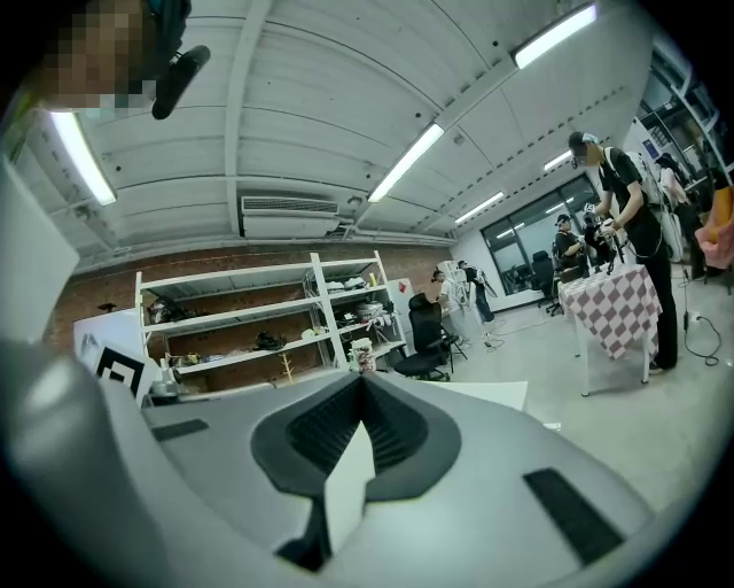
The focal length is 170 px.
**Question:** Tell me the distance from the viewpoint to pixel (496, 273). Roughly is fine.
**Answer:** 430 centimeters

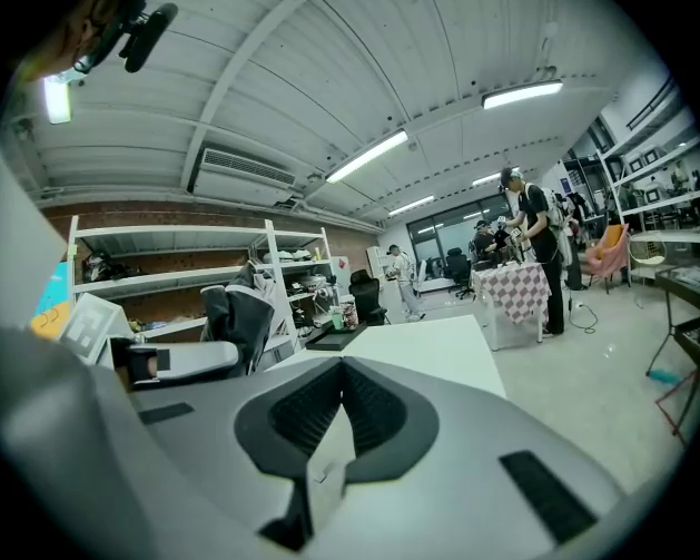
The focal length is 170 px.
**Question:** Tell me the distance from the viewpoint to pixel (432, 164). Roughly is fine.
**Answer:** 279 centimeters

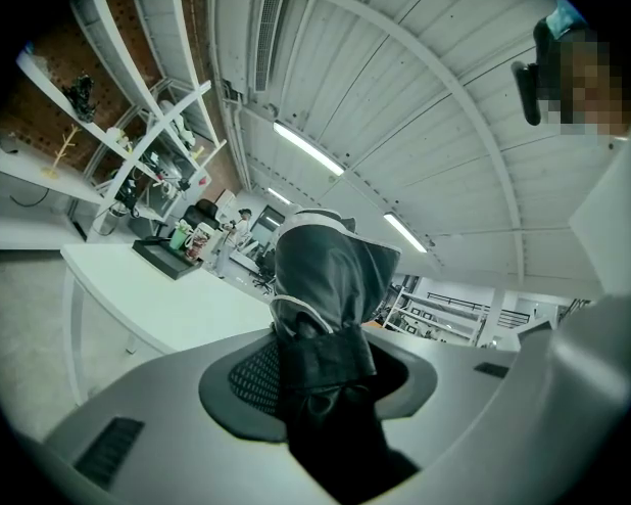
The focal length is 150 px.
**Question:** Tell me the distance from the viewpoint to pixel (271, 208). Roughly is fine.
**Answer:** 515 centimeters

